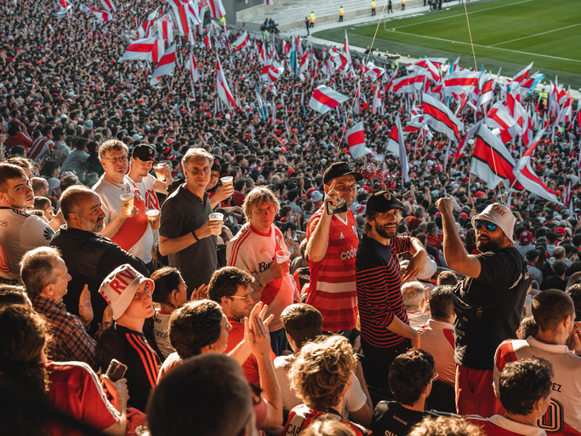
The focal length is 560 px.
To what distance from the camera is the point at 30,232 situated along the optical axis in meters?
4.64

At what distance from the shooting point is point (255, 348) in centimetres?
306

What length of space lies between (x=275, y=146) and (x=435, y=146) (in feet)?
23.1

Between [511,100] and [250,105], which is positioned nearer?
[511,100]

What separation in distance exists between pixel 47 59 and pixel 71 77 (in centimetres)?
271

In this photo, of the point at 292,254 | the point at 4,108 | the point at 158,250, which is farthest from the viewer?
the point at 4,108

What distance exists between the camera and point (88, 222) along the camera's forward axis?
4329mm

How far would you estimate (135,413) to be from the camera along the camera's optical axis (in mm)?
2999

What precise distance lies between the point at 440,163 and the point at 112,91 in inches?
496

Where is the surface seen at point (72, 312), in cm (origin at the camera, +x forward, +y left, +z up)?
(437, 167, -73)

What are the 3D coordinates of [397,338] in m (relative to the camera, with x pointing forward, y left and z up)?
(4.26, -0.81, -0.91)

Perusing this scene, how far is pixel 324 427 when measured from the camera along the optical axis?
2.19 meters

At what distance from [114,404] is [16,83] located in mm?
18092

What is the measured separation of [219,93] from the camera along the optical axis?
18.9m

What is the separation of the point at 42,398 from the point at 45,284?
1324 millimetres

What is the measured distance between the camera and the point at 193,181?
201 inches

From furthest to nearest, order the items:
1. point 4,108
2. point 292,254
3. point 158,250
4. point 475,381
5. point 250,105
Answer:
point 250,105 → point 4,108 → point 292,254 → point 158,250 → point 475,381

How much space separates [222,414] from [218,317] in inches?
58.3

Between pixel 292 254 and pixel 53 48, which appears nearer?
pixel 292 254

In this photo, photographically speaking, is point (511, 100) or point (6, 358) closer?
point (6, 358)

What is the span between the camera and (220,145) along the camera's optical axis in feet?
52.5

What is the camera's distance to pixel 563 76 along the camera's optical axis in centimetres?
3401

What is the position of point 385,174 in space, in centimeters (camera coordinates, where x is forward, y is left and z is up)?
(1671, -283, 130)
